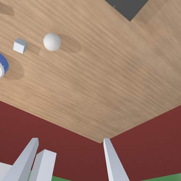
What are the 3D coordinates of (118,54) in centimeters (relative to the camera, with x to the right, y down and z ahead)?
(7.1, -9.2, 35.2)

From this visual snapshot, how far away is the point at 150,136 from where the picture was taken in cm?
232.3

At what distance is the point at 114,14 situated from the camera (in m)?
0.29

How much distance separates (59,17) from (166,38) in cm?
24.9

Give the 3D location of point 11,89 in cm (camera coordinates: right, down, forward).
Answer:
(-27.3, -0.3, 44.6)

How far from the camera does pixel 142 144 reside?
2533 mm

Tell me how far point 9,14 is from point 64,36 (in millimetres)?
127

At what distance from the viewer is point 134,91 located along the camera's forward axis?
1.449 ft

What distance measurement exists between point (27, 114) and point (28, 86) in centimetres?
175.9

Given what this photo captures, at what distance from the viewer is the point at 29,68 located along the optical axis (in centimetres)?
38.6

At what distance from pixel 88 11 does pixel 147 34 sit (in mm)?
145

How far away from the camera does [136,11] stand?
26.4 cm

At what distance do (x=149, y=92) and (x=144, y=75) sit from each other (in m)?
0.07

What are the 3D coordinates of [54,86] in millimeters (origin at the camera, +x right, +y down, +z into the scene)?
(-119, -14, 431)

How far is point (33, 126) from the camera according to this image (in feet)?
7.27

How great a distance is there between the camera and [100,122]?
1.864 ft

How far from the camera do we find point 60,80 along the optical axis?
0.41 metres
